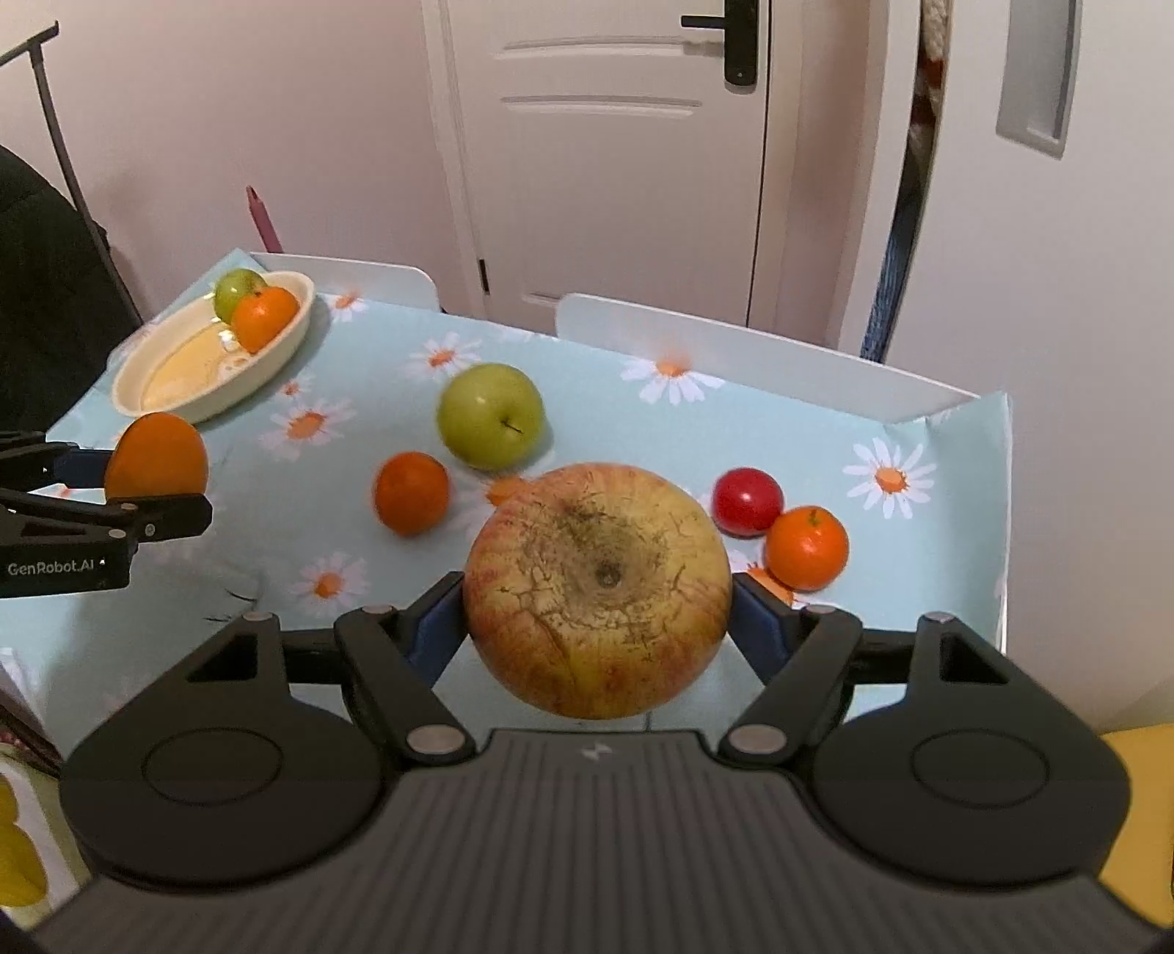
Operator: Disregarding distance from the camera, which is smaller: the big red-yellow apple @ (596,581) or the red fruit @ (748,498)? Return JSON.
Robot: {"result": "red fruit"}
Operator: Horizontally in the photo, is the path from the light blue daisy cloth @ (295,541) to the red fruit @ (748,498) to the right or to the left? Return JSON.
Robot: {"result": "right"}
Operator: hey, quick one: if someone slid the green apple @ (491,419) over to the big red-yellow apple @ (596,581), would it be getting closer to the camera or farther from it? Return JSON.
Robot: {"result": "closer"}
Operator: From the camera's view, to reach the red fruit @ (748,498), which way must the green apple @ (491,419) travel horizontally? Return JSON.
Robot: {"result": "right"}
Operator: Imagine someone sliding the light blue daisy cloth @ (295,541) over to the big red-yellow apple @ (596,581). Right or left, in the image? Return JSON.
Robot: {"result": "right"}
Operator: On screen, must the green apple @ (491,419) move down or up to reach the big red-yellow apple @ (596,581)? Return JSON.
Robot: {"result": "down"}
Operator: Given a 1.1 in finger opening, is the green apple @ (491,419) narrow enough? Return JSON.
Robot: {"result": false}
Operator: What is the depth of the big red-yellow apple @ (596,581) relative to the light blue daisy cloth @ (295,541), as seen from the camera: farther or closer? Return JSON.
Robot: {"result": "closer"}
